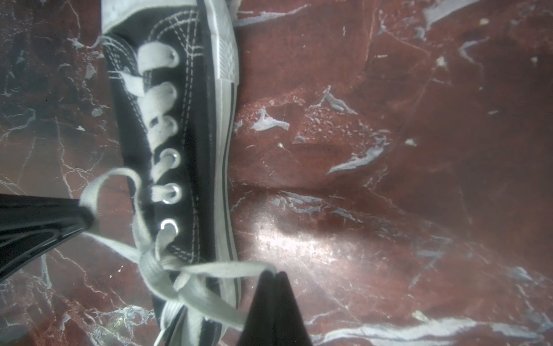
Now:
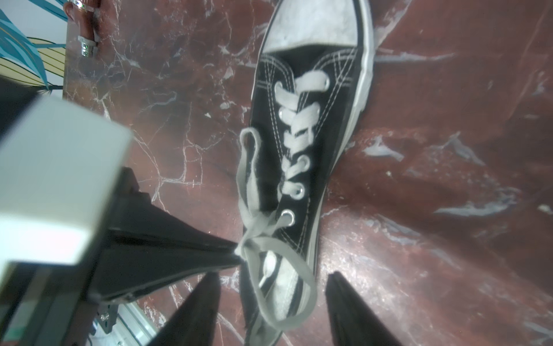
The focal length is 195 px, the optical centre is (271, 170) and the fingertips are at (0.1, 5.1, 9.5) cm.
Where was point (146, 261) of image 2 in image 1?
out of view
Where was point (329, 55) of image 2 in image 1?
[163, 21]
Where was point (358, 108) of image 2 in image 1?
[225, 80]
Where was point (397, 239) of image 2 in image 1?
[304, 210]
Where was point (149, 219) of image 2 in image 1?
out of view
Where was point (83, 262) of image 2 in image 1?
out of view
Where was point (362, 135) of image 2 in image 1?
[246, 111]
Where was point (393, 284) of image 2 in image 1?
[311, 256]
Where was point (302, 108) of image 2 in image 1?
[147, 92]
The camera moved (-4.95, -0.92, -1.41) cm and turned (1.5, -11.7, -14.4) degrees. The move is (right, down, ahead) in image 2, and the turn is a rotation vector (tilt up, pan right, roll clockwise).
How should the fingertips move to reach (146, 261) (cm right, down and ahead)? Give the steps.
Same point in image 1: out of view, so can't triangulate
Depth: about 10.2 cm
Right of the camera: about -6.6 cm
Down from the camera: about 4.4 cm
Offset = (right, down, depth) - fingertips = (-6.6, 4.4, 10.2) - (0.1, 5.1, 9.5) = (-6.7, -0.7, 0.7) cm
Would closing now pinch that exact spot? no
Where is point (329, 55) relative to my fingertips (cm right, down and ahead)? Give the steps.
Same point in image 1: (163, 21)
Lens distortion: small
Without the rotation = (163, 21) rotated by (-1.5, 11.7, 14.4) degrees = (247, 23)
Shift in x = 247 - 329 = -82 px
Pixels from centre = 247 - 271 = -24 px
Depth = (focal length * move right - pixels from centre * move ahead) / shift = (195 * (-4.95) - (-24) * (-1.41)) / (-82) = (-965.25 - 33.84) / (-82) = -999.09 / (-82) = 12.2 cm
Right of the camera: about 3.6 cm
Down from the camera: about -6.7 cm
Offset = (right, down, depth) - fingertips = (3.6, -6.7, 12.2) - (0.1, 5.1, 9.5) = (3.5, -11.8, 2.7) cm
Would closing now pinch that exact spot? no
